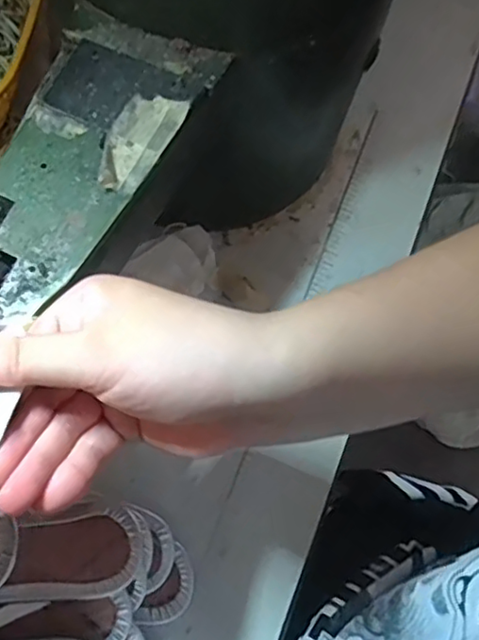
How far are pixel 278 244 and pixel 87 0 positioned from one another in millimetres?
233

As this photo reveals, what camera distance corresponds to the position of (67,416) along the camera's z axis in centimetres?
26.1

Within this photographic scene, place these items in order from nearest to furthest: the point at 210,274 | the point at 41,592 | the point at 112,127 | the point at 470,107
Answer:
the point at 112,127
the point at 41,592
the point at 210,274
the point at 470,107

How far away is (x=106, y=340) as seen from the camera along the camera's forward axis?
0.235 metres

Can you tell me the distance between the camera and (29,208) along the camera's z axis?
285 mm

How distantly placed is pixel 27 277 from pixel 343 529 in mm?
344

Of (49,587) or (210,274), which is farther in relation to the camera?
(210,274)

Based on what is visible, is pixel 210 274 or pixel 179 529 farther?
pixel 210 274

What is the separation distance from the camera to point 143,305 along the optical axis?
9.65 inches

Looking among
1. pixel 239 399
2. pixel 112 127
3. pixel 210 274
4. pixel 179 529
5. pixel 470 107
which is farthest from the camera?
pixel 470 107

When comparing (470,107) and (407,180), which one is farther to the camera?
(470,107)

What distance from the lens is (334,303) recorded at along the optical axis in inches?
10.38

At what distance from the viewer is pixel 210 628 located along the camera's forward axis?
0.406m

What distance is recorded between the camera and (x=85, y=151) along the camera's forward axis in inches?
11.69

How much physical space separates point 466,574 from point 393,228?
0.938ft

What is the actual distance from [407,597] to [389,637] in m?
0.026

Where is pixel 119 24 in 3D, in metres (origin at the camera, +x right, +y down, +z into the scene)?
(-0.063, -0.154, 0.322)

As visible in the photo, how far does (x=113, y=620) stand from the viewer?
0.354 m

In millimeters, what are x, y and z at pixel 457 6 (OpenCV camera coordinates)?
(192, -281, 599)

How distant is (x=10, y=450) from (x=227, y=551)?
8.83 inches

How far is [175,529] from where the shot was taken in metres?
0.420

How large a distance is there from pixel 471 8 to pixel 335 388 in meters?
0.490

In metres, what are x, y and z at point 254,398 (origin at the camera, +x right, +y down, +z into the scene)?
(0.005, 0.030, 0.241)
